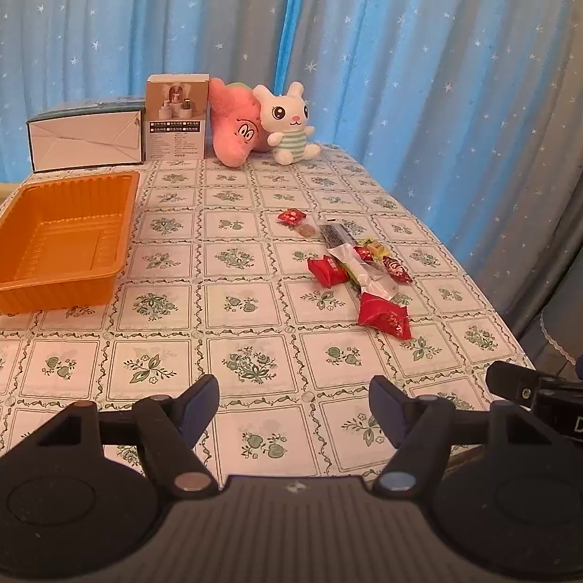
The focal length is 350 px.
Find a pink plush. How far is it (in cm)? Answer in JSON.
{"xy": [237, 129], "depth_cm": 69.7}
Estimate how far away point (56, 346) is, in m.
0.32
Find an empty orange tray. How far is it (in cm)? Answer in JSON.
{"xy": [54, 239], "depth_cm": 44.5}
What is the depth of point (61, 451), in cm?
6.0
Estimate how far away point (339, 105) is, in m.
0.88
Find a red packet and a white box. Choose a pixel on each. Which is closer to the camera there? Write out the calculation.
Red packet: at (384, 315), depth ≈ 39.5 cm
White box: at (85, 136), depth ≈ 59.1 cm
Depths: 39.5 < 59.1
Answer: red packet
